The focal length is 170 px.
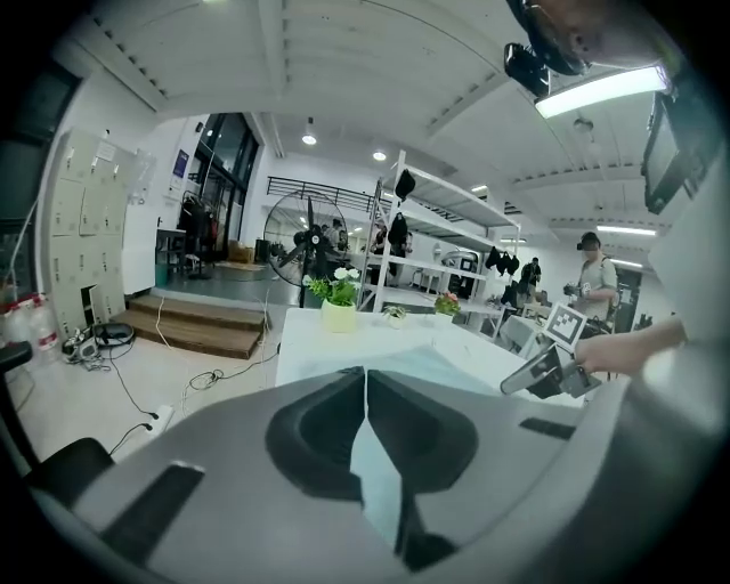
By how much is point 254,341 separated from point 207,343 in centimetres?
42.8

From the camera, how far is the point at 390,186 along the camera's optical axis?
181.6cm

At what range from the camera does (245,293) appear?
80.48 inches

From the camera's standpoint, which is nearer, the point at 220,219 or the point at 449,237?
the point at 449,237

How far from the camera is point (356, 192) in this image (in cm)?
683.3

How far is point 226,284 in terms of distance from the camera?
222.9cm

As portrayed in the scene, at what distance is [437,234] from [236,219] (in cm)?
623.3

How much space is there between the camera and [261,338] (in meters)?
1.595

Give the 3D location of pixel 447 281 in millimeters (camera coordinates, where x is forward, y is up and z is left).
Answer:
(4574, 194, -2349)

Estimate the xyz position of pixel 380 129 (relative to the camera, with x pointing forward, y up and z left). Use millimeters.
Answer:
(1727, 2019, -206)

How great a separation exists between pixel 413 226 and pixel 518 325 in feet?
5.202

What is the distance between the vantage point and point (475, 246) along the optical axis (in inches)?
84.13

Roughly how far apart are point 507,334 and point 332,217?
223.4 centimetres

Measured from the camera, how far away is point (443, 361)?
1.311ft

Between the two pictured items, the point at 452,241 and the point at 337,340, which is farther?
the point at 452,241

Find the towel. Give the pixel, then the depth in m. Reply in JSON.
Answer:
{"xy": [428, 366], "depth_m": 0.369}

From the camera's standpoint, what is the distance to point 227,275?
110.05 inches

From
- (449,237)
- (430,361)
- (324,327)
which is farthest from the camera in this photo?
(449,237)
